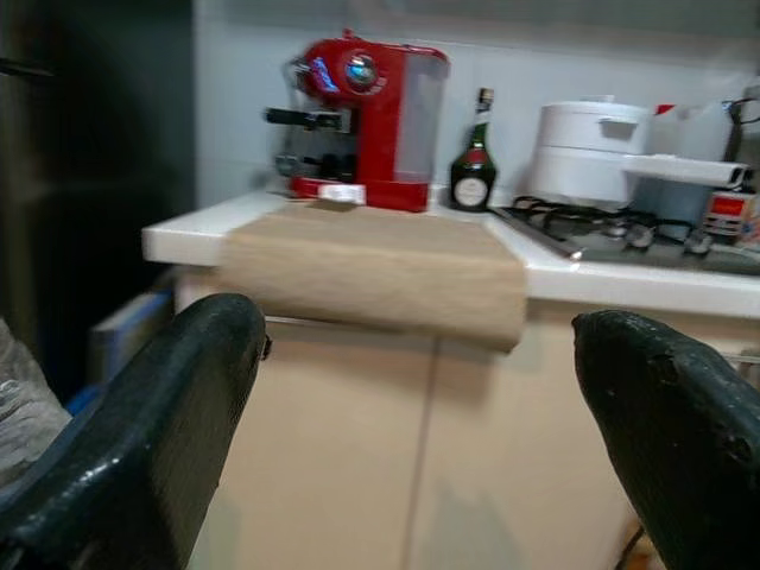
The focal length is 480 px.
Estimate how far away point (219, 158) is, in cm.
101.2
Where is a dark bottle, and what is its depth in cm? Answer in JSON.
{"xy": [476, 149], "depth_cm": 92.9}
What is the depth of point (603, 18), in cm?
96.0
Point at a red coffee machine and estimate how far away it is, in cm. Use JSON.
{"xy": [356, 118], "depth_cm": 83.2}
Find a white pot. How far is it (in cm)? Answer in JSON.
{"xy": [588, 143], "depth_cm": 79.4}
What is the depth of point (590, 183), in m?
0.806
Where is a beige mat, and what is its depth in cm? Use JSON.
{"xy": [374, 268], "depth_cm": 50.1}
